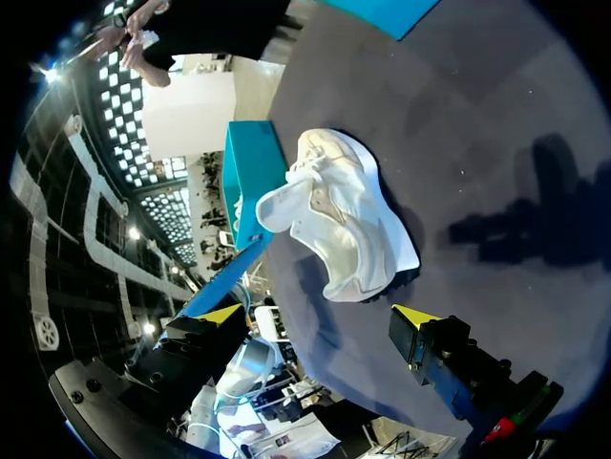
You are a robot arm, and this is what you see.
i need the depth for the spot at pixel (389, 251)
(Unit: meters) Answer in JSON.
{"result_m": 0.231}
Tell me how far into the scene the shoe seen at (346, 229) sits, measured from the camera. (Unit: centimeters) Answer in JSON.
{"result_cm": 21.9}
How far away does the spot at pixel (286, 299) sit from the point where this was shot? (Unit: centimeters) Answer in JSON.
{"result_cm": 76.6}
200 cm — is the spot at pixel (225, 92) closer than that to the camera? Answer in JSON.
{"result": false}
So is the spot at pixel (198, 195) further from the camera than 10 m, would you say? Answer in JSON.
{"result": false}
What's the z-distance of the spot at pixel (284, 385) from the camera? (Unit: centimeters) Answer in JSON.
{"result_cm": 393.4}
